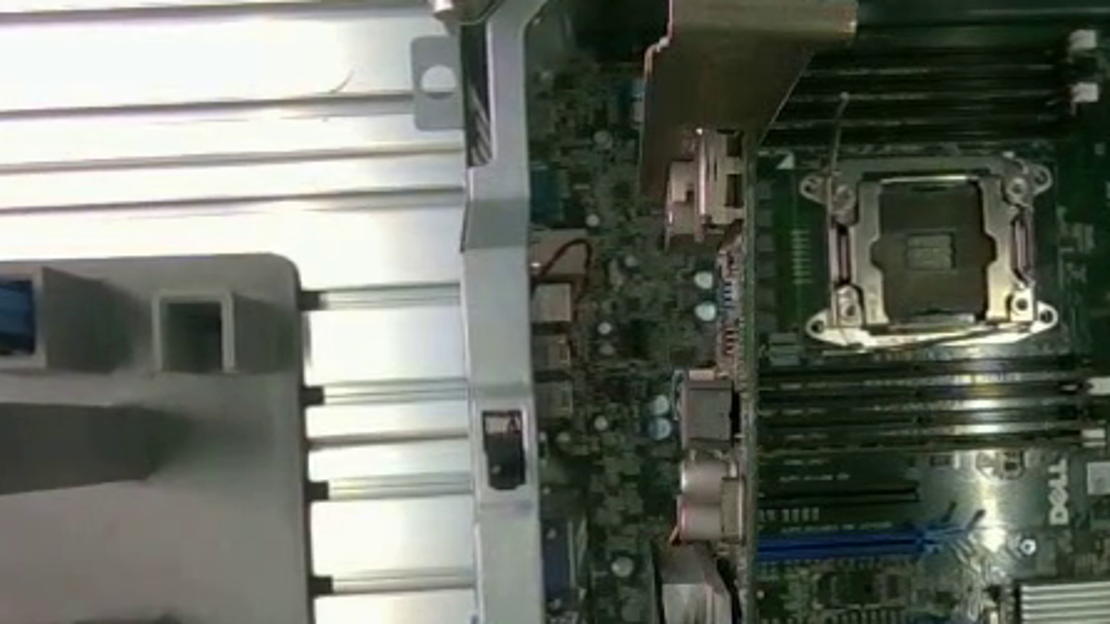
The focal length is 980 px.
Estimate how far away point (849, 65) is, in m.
0.388
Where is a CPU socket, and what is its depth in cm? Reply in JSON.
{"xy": [927, 234], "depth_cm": 39.1}
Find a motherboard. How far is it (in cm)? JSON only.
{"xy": [994, 314], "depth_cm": 39.3}
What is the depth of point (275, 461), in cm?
40.5
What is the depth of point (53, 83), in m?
0.401
